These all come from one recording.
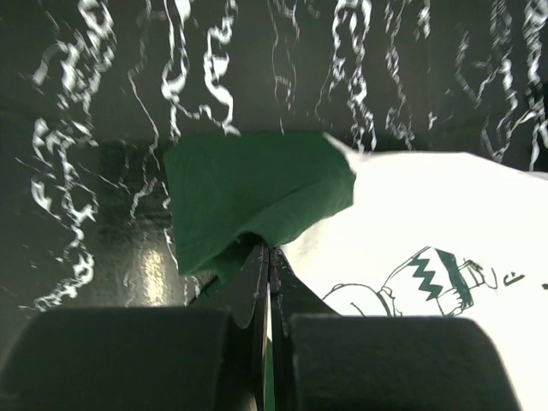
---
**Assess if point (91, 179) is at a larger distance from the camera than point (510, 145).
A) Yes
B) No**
B) No

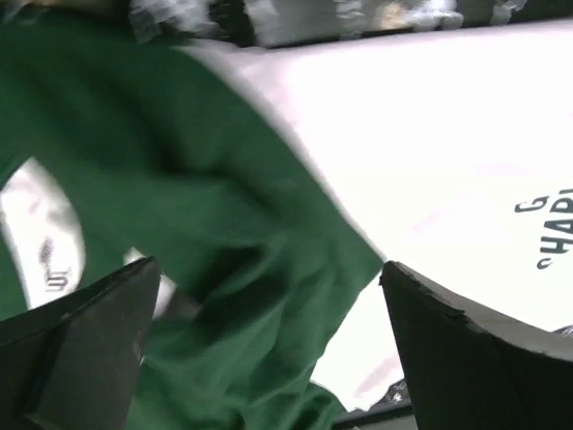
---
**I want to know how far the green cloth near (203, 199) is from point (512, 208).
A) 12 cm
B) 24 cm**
B) 24 cm

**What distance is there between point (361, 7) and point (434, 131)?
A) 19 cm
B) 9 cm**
B) 9 cm

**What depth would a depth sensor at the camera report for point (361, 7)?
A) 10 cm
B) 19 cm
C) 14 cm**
B) 19 cm

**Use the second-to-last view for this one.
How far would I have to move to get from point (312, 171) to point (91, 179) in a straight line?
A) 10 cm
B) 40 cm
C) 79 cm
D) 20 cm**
D) 20 cm

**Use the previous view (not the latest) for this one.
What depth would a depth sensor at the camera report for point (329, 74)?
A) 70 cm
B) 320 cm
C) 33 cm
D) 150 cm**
C) 33 cm

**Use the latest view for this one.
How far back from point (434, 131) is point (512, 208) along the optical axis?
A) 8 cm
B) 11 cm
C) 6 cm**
C) 6 cm

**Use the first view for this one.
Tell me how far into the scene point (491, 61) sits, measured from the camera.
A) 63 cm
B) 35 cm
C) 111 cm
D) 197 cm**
B) 35 cm

